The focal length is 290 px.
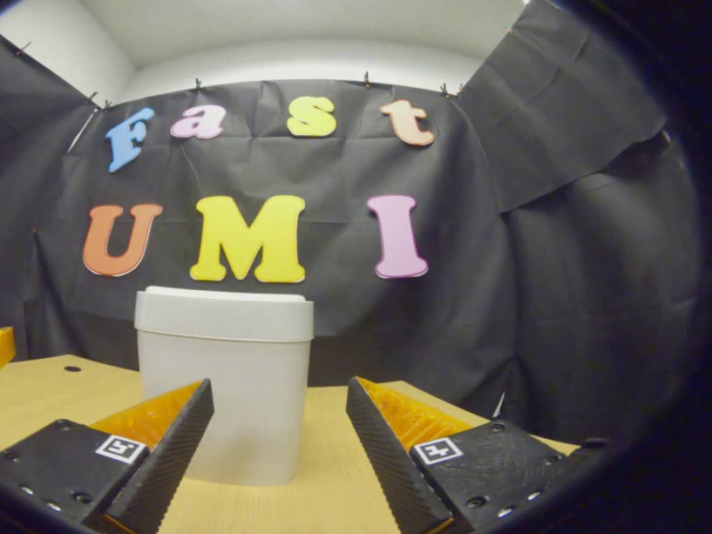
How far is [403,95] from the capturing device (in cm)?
97.6

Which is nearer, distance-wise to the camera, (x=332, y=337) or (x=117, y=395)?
(x=117, y=395)

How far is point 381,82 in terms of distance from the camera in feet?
3.297

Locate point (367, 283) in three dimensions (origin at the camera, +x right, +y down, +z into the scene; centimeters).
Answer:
(3.4, 5.5, 81.7)

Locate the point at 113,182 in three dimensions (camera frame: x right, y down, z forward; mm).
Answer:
(-881, -374, 700)

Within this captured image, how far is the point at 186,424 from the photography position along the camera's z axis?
0.294ft

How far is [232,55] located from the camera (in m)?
1.226

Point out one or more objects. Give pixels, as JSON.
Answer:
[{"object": "wooden table", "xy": [325, 496]}]

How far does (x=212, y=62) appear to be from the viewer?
1.192m

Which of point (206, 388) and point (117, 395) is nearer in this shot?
point (206, 388)

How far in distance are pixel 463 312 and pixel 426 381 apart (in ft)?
0.887

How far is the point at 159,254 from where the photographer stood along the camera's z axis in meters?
0.704

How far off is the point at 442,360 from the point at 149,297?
839 millimetres

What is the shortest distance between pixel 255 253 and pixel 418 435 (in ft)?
2.520

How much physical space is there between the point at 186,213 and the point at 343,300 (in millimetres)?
585

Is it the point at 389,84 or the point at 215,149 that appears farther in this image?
the point at 389,84

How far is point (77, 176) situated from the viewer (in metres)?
0.642

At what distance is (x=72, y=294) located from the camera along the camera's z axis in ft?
1.881
